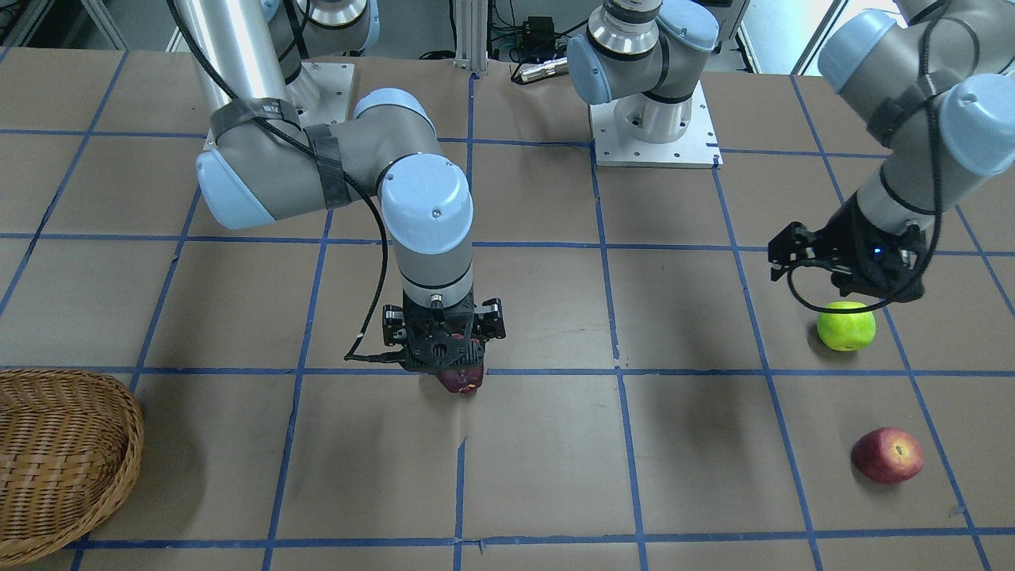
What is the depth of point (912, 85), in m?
0.50
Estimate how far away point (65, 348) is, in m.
0.84
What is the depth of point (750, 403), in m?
0.85
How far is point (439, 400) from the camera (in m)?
0.83
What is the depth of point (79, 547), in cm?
70.9
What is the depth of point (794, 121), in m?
1.16
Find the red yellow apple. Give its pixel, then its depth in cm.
(889, 455), 75.8 cm
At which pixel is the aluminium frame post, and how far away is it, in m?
(472, 17), 1.089 m
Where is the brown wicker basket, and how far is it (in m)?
(71, 440), 0.758 m
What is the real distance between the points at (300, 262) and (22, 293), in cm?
42.8
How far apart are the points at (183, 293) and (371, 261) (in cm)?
30.3
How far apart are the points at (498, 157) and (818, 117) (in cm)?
69.3
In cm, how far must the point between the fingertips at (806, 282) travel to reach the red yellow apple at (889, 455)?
26.8
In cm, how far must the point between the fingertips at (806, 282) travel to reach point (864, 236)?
16.1
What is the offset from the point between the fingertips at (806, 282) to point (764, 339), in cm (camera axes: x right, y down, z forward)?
1.8, 9.0, 16.4
